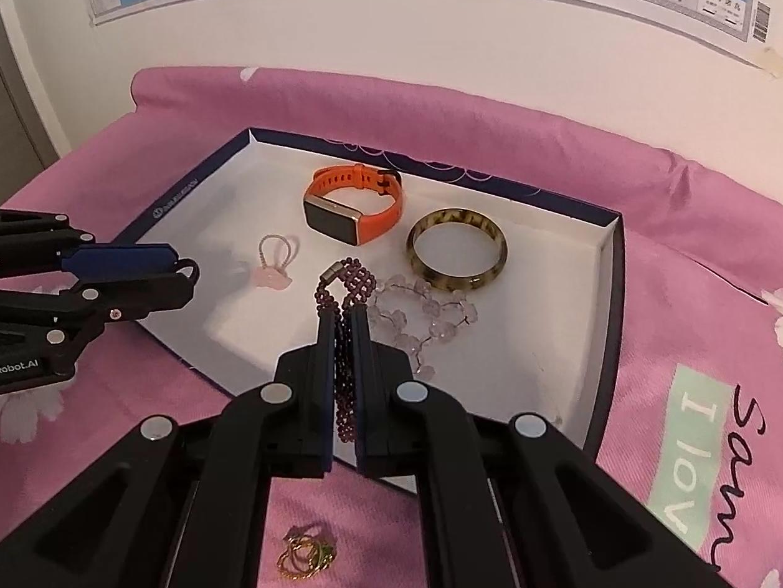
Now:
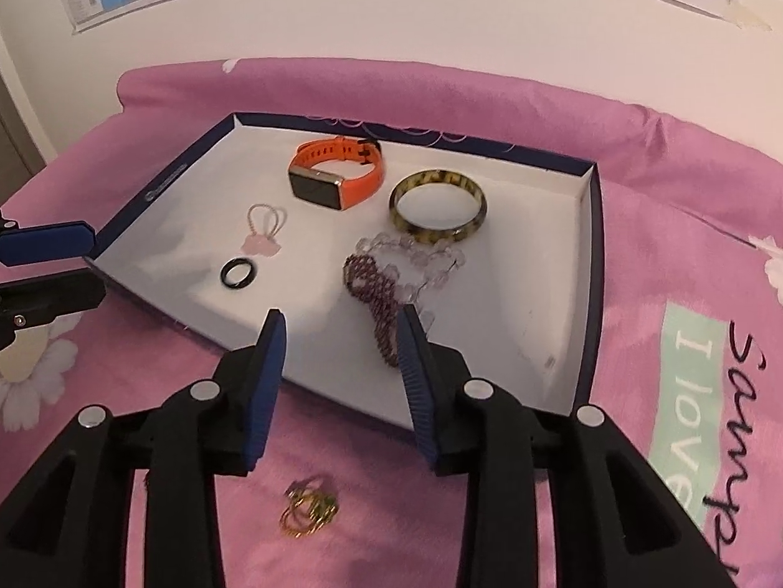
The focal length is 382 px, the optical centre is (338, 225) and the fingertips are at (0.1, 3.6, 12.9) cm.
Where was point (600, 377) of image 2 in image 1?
[606, 439]
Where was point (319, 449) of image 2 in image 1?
[320, 498]
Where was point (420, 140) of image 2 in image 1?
[442, 176]
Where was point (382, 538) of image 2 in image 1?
[378, 585]
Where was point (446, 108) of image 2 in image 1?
[472, 141]
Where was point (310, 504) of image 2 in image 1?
[309, 550]
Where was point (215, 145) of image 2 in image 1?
[228, 161]
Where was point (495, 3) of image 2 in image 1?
[530, 33]
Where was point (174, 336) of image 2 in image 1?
[178, 367]
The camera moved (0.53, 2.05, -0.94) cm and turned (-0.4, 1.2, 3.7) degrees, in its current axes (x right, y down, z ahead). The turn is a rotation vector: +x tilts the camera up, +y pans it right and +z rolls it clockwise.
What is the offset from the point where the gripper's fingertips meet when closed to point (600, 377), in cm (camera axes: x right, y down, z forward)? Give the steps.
In image 1: (606, 439)
Lens distortion: too large to triangulate
Depth ≈ 14.1 cm
Right of the camera ≈ 12.5 cm
Down from the camera ≈ 7.3 cm
Offset = (right, down, depth) − fingertips = (12.5, 7.3, 14.1) − (0.1, 3.6, 12.9) = (12.4, 3.7, 1.2) cm
If I closed now, would that point be between the fingertips? no
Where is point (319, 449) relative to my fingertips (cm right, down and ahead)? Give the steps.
In image 1: (320, 498)
Lens distortion: too large to triangulate
Depth ≈ 14.7 cm
Right of the camera ≈ -0.9 cm
Down from the camera ≈ 9.8 cm
Offset = (right, down, depth) − fingertips = (-0.9, 9.8, 14.7) − (0.1, 3.6, 12.9) = (-1.0, 6.2, 1.8) cm
If I closed now, would that point be between the fingertips? no
